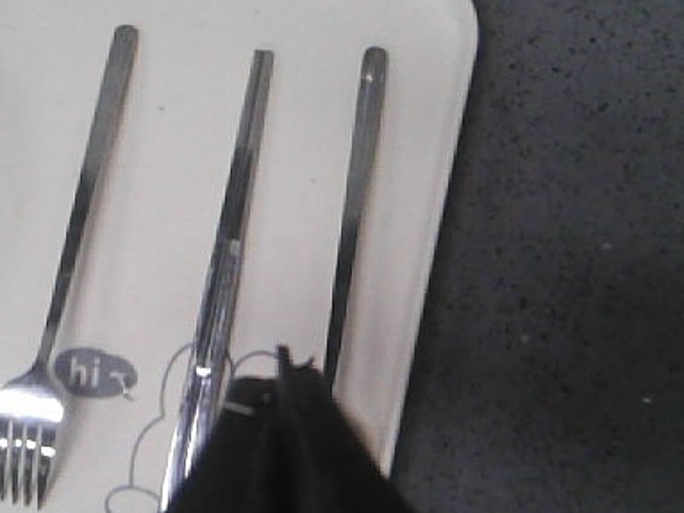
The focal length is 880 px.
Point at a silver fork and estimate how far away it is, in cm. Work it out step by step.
Location: (29, 408)
Endpoints: (8, 496), (116, 29)
Size in the image = √((116 − 8)² + (496 − 29)²) = 479 px
Real size ≈ 17.9 cm
Depth = focal length × real size ÷ size in the image = 880 × 17.9 ÷ 479 = 32.9 cm
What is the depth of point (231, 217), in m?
0.327
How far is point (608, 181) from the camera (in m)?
0.319
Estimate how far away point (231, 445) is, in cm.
9.3
